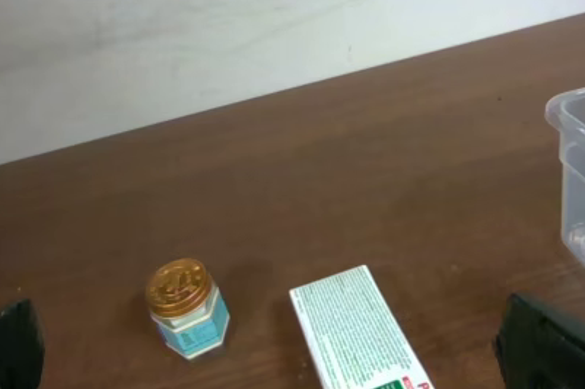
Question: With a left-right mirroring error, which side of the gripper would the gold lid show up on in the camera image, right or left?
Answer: right

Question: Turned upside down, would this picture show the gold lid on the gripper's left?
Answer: no

